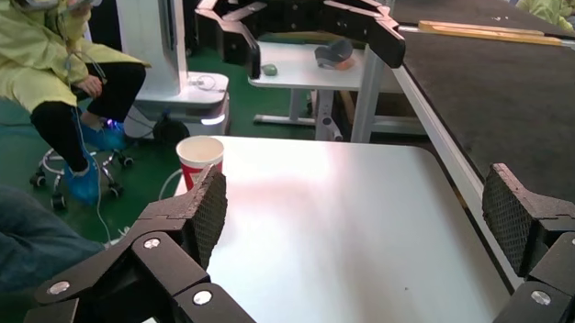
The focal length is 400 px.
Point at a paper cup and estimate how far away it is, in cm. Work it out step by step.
Pixel: (198, 150)
Opposite edges: (181, 165), (223, 154)
Apparent span = sqrt((223 - 181)^2 + (165 - 154)^2) = 43 px
Actual span ≈ 7.9 cm
Distance = focal length * actual span / apparent span = 400 * 7.9 / 43 = 73.5 cm
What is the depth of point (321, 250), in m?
0.72
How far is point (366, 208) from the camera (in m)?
0.82
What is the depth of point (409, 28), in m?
1.20
